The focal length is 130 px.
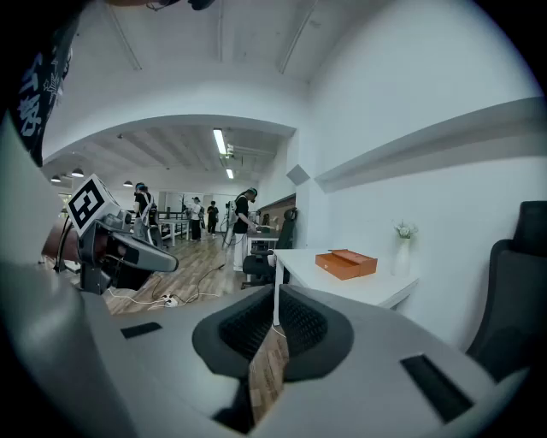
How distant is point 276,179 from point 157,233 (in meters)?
3.217

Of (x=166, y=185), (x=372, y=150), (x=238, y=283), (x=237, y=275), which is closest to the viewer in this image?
(x=372, y=150)

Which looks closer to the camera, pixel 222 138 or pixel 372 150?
pixel 372 150

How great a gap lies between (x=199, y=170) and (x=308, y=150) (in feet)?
17.921

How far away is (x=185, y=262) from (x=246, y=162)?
4107mm

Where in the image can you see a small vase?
[402, 251]

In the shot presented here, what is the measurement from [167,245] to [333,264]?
4828 millimetres

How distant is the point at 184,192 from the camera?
5034mm

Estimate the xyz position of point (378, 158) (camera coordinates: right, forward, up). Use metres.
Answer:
(0.770, 0.755, 0.465)

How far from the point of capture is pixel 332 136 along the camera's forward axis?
1095 millimetres

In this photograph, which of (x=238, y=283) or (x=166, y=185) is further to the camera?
(x=166, y=185)

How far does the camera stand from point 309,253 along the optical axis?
3.404 ft

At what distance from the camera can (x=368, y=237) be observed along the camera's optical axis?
866 mm

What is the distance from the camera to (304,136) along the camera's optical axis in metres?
1.438

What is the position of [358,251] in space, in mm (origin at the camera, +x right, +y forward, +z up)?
(696, 950, -249)

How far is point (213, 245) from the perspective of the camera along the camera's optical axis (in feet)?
14.325

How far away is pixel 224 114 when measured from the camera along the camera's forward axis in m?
1.292

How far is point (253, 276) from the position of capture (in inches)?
80.07
